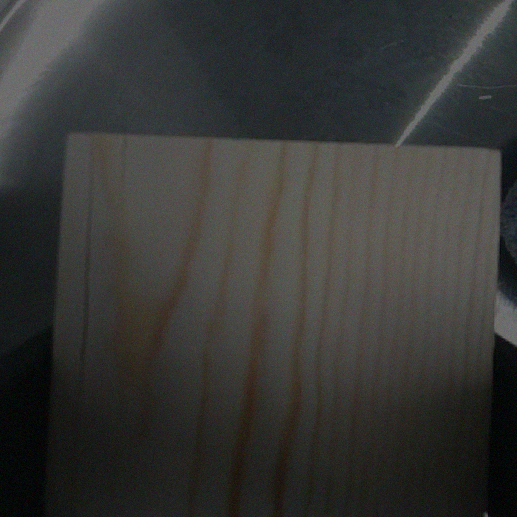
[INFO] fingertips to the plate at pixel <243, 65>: 11.4 cm
